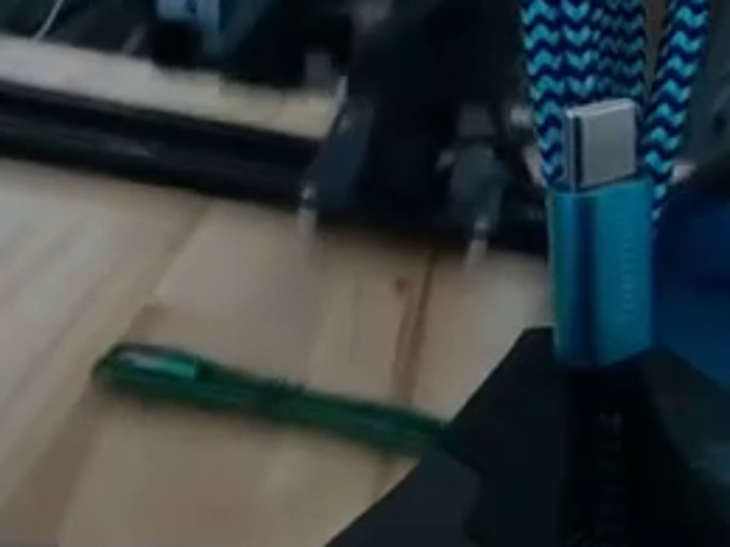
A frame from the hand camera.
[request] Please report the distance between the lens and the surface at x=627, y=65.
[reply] 90 millimeters
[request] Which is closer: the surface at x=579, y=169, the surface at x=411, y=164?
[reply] the surface at x=579, y=169
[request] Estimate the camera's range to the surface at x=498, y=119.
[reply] 575 millimeters
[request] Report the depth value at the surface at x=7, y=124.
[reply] 619 millimeters
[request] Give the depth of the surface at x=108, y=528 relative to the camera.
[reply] 379 millimeters
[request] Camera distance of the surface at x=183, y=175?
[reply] 600 millimeters
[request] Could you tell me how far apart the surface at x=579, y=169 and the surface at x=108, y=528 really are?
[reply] 332 millimeters
